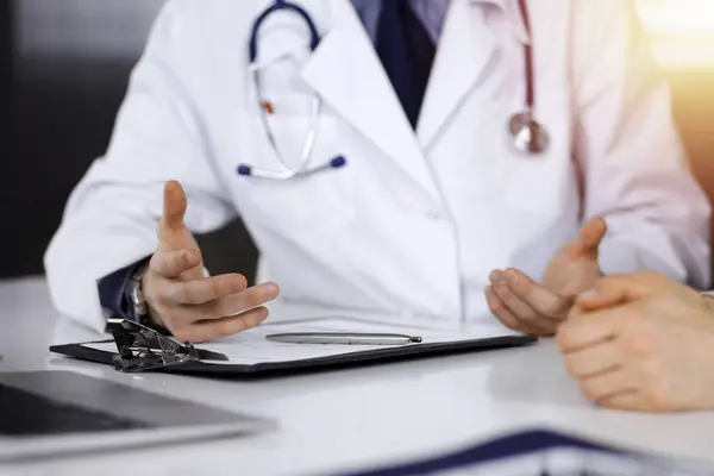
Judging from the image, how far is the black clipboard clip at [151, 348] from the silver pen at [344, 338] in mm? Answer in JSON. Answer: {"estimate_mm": 158}
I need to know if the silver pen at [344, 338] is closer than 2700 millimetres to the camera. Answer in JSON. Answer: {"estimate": true}
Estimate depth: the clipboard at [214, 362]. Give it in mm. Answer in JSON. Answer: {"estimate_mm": 1096}
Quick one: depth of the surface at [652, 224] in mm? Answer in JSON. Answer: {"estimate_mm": 1700}
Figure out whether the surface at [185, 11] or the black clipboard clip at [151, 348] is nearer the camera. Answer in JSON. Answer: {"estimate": "black clipboard clip at [151, 348]"}
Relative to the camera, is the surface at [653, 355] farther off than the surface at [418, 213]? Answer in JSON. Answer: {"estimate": false}
